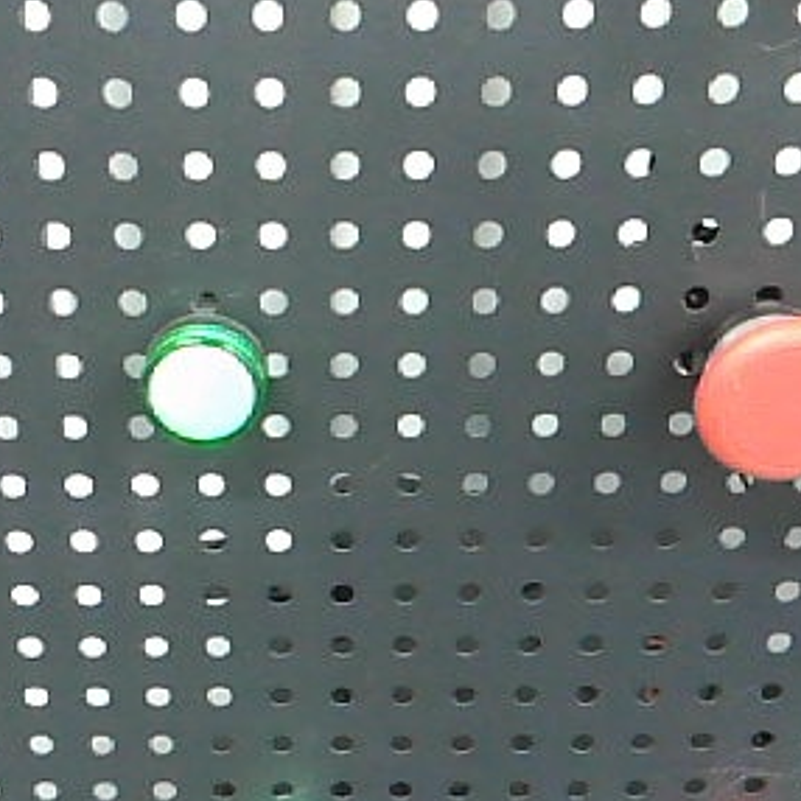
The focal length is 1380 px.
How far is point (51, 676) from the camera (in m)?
0.354
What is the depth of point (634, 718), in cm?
36.1
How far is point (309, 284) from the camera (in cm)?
30.7
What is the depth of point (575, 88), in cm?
28.7
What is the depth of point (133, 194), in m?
0.298
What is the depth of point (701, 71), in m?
0.287
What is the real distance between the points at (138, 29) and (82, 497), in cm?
11.2
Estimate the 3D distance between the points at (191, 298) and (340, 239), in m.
0.036
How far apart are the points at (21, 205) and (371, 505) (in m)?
0.107
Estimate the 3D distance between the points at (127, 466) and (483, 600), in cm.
9.4
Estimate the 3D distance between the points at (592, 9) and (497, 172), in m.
0.038
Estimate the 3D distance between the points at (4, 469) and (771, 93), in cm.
19.1
